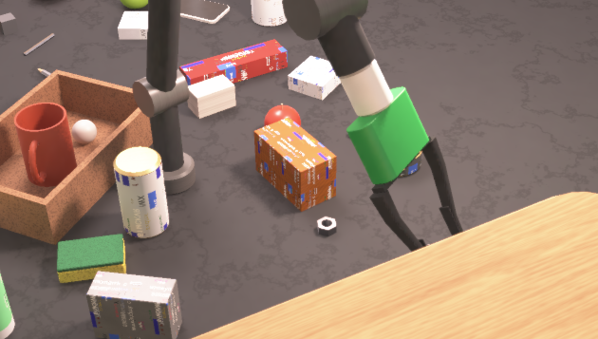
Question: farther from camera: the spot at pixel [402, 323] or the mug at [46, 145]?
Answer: The mug at [46, 145].

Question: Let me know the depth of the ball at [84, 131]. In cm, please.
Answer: 149 cm.

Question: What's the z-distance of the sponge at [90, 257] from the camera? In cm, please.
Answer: 127 cm.

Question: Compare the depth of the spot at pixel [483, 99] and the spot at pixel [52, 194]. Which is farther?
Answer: The spot at pixel [483, 99].

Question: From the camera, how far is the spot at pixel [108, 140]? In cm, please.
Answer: 140 cm.

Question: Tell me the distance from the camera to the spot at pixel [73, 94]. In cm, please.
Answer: 156 cm.

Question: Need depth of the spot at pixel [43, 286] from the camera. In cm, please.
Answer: 126 cm.

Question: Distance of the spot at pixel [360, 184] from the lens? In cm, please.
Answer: 142 cm.

